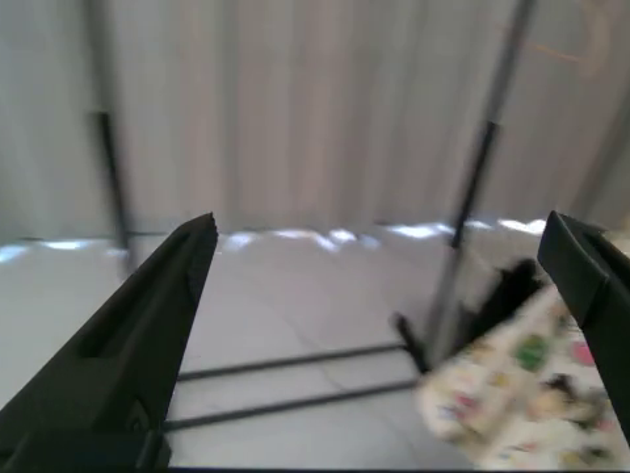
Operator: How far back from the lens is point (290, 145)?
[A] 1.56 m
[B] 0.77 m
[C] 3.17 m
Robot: A
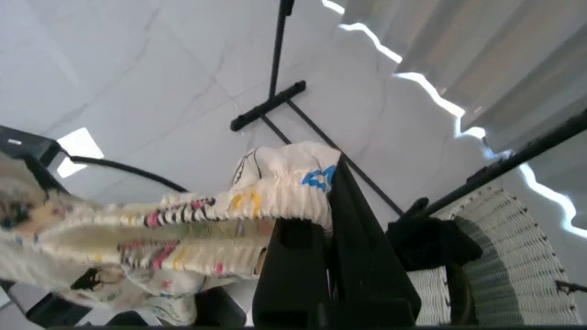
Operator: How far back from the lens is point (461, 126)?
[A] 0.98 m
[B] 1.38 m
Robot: B
